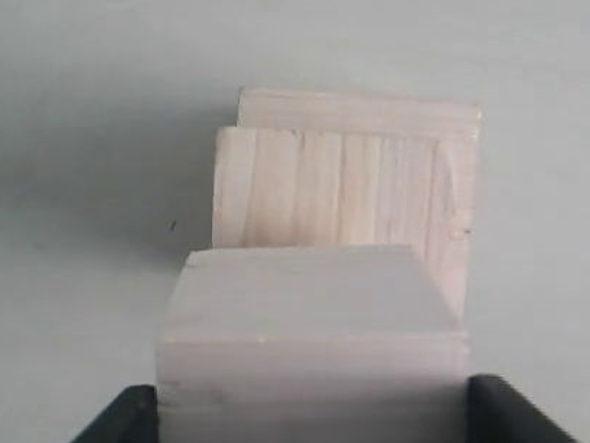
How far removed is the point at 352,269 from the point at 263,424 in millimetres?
45

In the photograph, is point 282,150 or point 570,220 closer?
point 282,150

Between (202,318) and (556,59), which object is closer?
(202,318)

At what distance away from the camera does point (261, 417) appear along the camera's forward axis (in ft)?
0.36

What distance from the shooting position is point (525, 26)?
0.31 m

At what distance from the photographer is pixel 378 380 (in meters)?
0.11

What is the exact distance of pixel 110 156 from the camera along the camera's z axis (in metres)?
0.32

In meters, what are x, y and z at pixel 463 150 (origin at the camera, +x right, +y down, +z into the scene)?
(0.055, -0.023, 0.233)

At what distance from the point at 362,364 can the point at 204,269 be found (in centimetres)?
5.0

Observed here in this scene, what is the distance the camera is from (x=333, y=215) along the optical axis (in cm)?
17.7

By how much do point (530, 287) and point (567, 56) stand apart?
0.10m

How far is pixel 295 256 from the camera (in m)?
0.16

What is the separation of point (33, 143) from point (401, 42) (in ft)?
0.55

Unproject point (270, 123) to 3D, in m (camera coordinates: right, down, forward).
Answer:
(-0.008, -0.032, 0.230)

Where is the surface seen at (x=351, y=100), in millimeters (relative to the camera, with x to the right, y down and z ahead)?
(18, -40, 234)

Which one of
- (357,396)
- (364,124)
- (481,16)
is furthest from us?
(481,16)

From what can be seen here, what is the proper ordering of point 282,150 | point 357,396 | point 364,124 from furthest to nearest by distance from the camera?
point 364,124
point 282,150
point 357,396

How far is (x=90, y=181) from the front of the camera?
316 millimetres

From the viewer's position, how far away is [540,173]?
312 millimetres

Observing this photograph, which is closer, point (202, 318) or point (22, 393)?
point (202, 318)

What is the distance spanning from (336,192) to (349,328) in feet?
0.23

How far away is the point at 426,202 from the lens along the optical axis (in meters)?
0.18

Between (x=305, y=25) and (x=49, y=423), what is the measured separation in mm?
212
